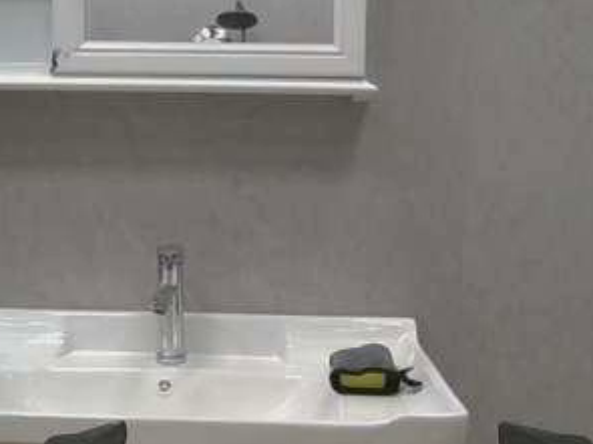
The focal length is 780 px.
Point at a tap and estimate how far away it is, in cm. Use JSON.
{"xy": [167, 302], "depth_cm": 119.1}
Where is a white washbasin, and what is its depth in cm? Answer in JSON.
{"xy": [51, 370], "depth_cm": 121.9}
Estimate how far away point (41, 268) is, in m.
1.330
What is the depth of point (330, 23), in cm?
120.4
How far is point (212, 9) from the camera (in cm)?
121.0
